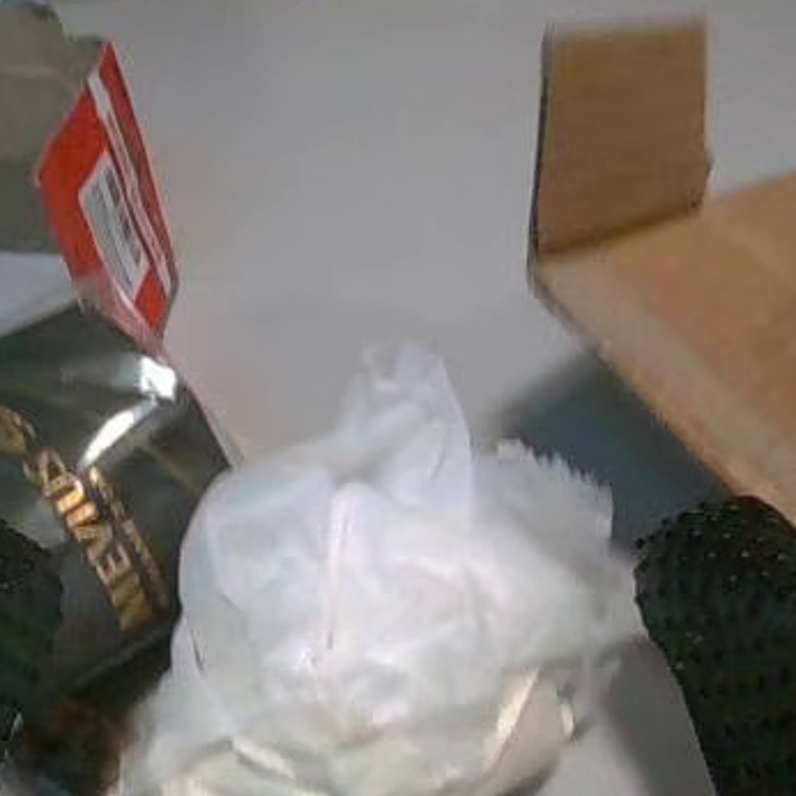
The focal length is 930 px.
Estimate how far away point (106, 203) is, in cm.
18.9
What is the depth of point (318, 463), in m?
0.11
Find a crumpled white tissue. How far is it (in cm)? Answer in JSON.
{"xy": [348, 622], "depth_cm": 9.7}
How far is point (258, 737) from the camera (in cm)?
9.6
